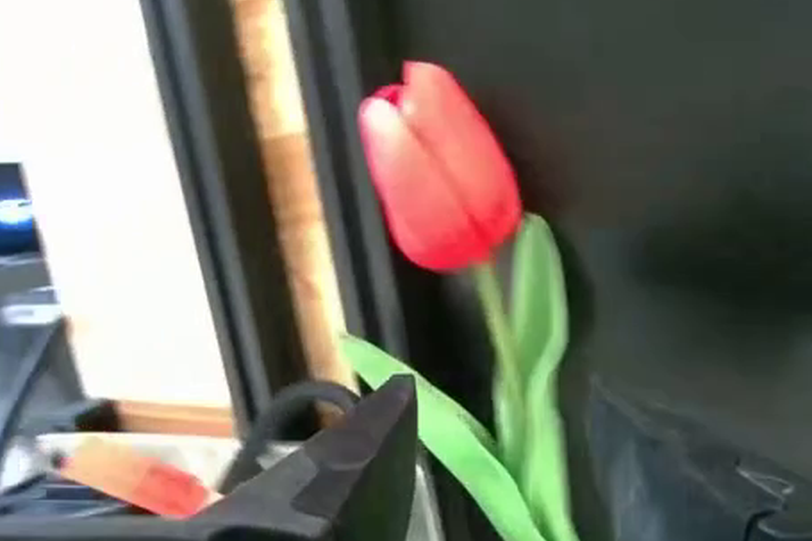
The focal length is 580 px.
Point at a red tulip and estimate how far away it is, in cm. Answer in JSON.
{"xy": [441, 170], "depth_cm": 13.4}
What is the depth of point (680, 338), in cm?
14.7
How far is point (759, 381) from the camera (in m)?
0.14
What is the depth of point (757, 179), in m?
0.13
